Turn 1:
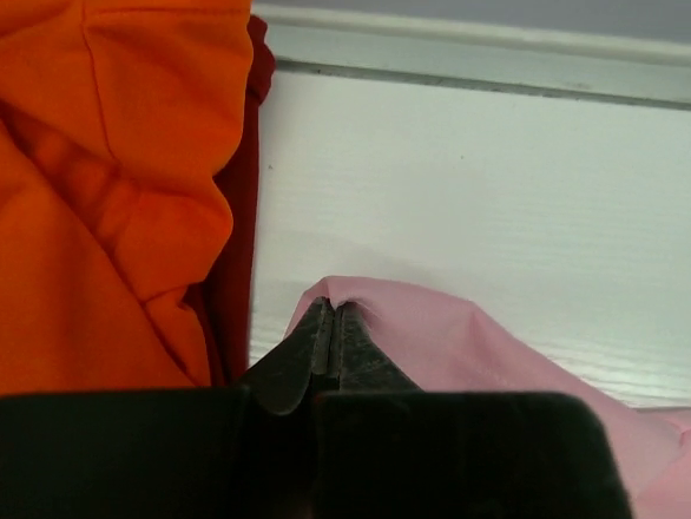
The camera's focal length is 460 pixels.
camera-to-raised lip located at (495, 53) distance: 9 inches
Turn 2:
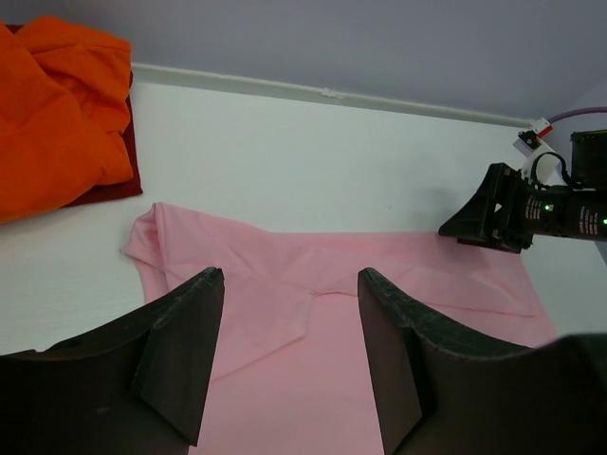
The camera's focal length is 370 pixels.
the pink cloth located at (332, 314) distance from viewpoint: 17 inches
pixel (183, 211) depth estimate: 17 inches
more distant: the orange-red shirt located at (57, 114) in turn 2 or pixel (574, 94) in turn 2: pixel (574, 94) in turn 2
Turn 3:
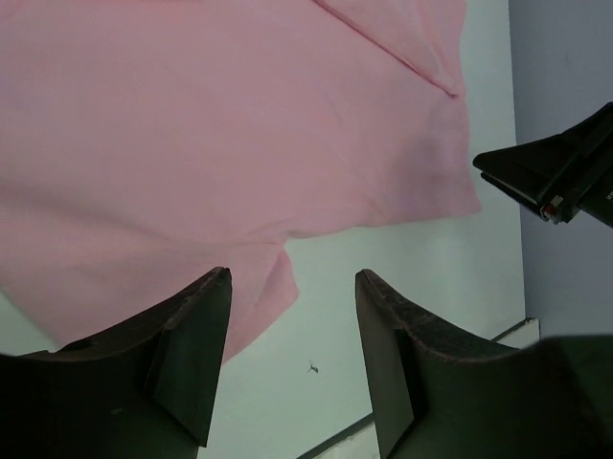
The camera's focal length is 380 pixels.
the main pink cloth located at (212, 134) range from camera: 11 inches
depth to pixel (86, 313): 9 inches
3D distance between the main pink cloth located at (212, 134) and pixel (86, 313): 6 inches
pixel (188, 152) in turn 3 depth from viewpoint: 10 inches
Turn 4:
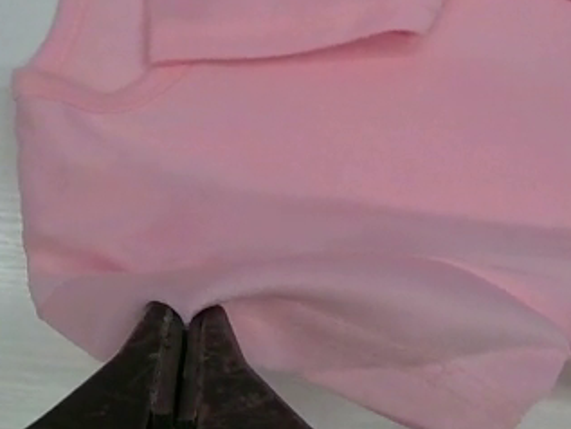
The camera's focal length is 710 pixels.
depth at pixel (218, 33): 13 inches
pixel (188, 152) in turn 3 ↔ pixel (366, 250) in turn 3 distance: 8 inches
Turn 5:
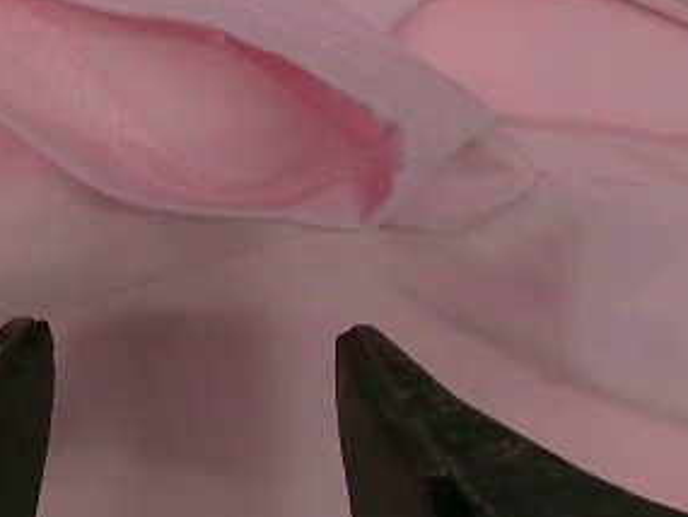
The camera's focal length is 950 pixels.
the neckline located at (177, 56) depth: 7 inches
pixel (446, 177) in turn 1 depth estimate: 8 inches
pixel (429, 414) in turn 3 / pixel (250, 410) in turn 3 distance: 10 inches
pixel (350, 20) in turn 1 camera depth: 9 inches
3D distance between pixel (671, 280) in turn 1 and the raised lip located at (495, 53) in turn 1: 5 inches
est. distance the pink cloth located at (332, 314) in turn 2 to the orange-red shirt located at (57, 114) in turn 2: 14 inches
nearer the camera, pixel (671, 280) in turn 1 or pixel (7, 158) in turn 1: pixel (7, 158) in turn 1
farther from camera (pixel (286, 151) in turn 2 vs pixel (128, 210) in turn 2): pixel (286, 151) in turn 2
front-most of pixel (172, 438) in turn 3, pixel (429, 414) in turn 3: pixel (429, 414) in turn 3
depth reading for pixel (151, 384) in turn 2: 3 inches
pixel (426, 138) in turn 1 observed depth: 9 inches
